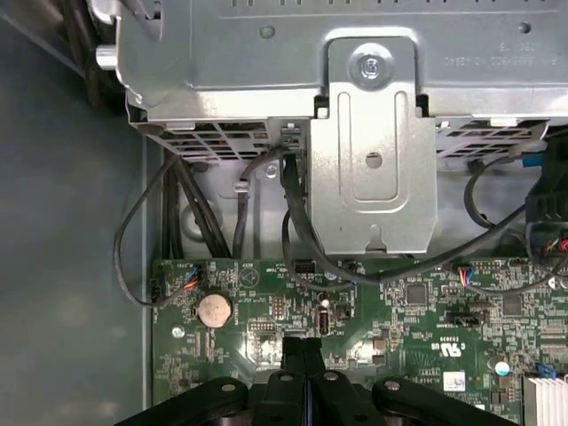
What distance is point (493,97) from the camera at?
Roughly 13.7 cm from the viewpoint.
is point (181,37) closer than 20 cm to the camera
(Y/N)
Y.
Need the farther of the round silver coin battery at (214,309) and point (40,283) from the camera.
The round silver coin battery at (214,309) is deeper.
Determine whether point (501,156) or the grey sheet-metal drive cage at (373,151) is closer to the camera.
The grey sheet-metal drive cage at (373,151).
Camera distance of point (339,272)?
About 16.8 cm from the camera.
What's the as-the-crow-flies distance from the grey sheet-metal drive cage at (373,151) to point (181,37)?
Straight line: 8.7 cm.
